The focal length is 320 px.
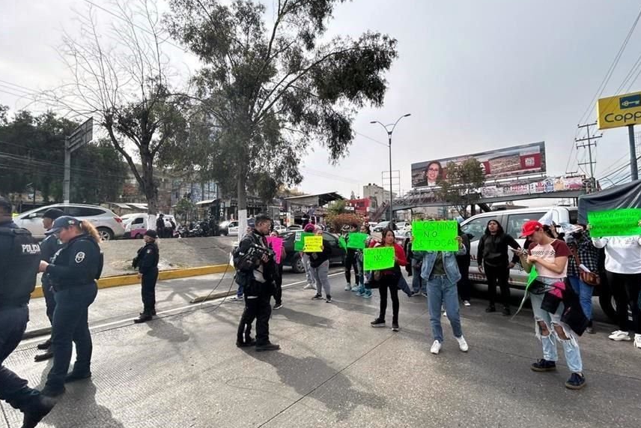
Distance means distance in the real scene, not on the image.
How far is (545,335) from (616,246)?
2092 mm

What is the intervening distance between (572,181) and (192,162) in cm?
3655

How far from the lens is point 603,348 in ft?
13.4

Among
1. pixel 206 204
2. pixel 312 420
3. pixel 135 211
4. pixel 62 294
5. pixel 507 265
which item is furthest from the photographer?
pixel 135 211

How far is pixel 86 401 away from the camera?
304 centimetres

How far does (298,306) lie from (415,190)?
156 feet

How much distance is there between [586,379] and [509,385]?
88 cm

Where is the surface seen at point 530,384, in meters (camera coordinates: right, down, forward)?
(2.12, 1.72, 3.17)

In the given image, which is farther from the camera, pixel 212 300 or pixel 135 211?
pixel 135 211

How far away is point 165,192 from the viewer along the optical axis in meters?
51.3

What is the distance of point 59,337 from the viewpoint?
3125 millimetres

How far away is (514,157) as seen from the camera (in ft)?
145

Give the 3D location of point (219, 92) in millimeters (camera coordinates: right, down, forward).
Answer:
(-4128, -4942, 13283)

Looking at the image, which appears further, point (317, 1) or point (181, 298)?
point (317, 1)

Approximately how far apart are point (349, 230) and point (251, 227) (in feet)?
14.7

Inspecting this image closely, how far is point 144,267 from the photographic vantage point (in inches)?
224

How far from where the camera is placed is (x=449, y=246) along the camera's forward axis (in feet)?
13.3

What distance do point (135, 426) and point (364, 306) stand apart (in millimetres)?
4608

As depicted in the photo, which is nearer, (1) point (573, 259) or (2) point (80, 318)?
(2) point (80, 318)

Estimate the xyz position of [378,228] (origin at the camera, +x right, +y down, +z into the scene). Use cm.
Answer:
(611, 160, 3346)

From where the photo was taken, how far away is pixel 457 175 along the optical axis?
3584 centimetres

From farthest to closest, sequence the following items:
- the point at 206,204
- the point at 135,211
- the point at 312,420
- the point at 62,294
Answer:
the point at 135,211 > the point at 206,204 > the point at 62,294 > the point at 312,420

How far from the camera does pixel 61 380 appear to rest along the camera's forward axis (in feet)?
10.1
